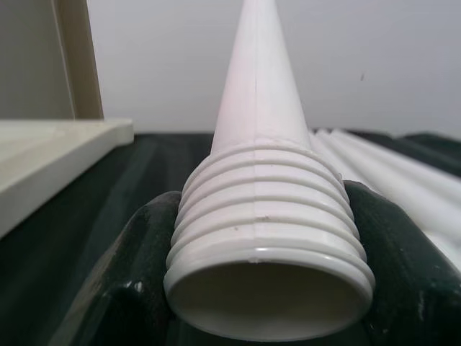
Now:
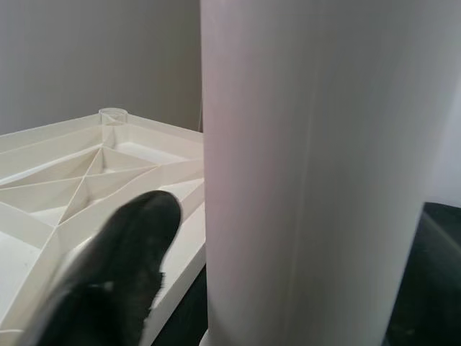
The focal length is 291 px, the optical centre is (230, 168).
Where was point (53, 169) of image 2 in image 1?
out of view
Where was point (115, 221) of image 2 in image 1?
on the gripper
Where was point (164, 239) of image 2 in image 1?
on the gripper
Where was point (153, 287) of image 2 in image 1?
on the gripper
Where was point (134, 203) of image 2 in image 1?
on the gripper
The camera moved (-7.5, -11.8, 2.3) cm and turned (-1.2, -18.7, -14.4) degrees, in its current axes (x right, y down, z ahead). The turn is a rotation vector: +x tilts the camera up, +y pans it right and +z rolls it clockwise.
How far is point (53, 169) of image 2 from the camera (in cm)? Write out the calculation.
Same point in image 1: out of view, so can't triangulate
Depth ≈ 34.7 cm
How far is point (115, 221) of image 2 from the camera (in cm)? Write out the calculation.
Same point in image 1: it moves with the camera, so can't triangulate
Depth ≈ 7.2 cm
